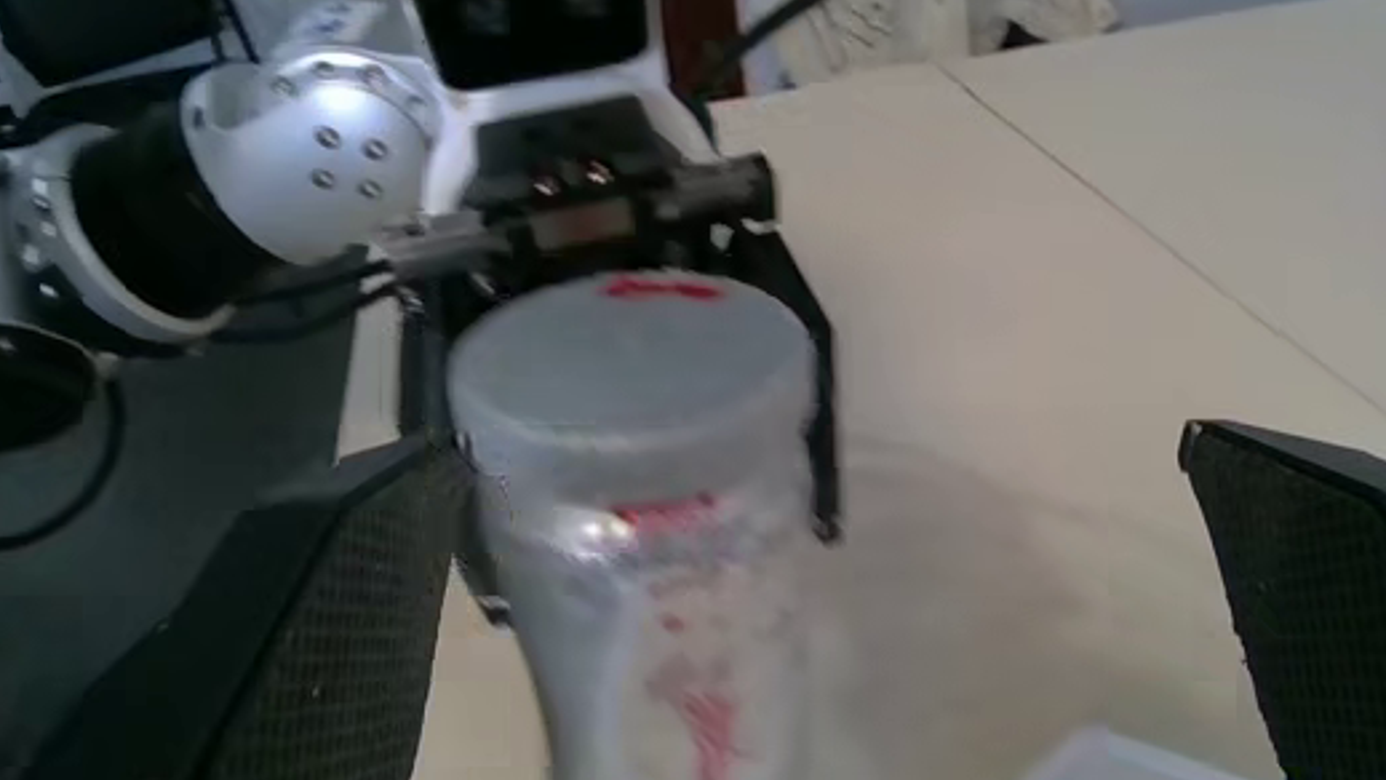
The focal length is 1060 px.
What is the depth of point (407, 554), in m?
0.09
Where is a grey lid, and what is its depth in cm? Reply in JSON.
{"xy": [639, 380], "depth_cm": 14.3}
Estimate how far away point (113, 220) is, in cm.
29.4
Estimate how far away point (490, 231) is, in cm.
18.8
